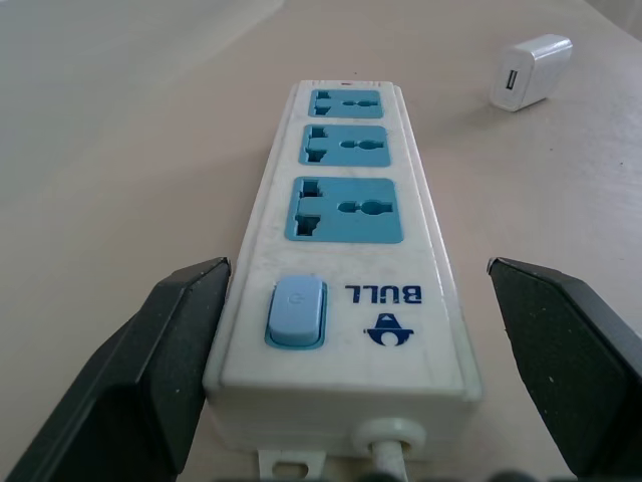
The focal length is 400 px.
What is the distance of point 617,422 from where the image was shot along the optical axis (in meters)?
0.060

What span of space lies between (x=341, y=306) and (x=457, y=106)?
0.215 meters

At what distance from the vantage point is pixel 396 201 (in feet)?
0.393

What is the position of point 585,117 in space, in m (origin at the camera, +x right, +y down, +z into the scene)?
(0.168, -0.079, 0.249)

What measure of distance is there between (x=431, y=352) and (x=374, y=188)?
2.40 inches

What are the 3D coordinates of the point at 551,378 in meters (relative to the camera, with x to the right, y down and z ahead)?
(0.045, 0.026, 0.076)

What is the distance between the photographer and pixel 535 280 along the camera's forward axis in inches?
3.23

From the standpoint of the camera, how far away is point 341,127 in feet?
0.523

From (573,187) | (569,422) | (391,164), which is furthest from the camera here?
(573,187)

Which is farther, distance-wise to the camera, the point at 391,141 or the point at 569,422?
the point at 391,141

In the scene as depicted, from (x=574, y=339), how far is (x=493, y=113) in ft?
0.710

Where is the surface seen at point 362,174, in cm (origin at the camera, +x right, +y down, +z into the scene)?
(1.4, -2.3, 13.2)

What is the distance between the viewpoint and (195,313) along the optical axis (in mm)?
79

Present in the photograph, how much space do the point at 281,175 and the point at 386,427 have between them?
8.5 cm

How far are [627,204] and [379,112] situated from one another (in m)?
0.122

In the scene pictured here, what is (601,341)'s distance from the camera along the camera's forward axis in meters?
0.062

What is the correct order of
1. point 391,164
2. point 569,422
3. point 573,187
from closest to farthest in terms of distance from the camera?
point 569,422, point 391,164, point 573,187

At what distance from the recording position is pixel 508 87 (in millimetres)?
239

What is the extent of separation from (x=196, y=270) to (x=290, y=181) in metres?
0.051

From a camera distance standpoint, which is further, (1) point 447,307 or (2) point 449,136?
(2) point 449,136

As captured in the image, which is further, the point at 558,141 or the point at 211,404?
the point at 558,141

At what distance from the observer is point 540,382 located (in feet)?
0.263

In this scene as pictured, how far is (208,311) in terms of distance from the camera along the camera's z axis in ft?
0.282
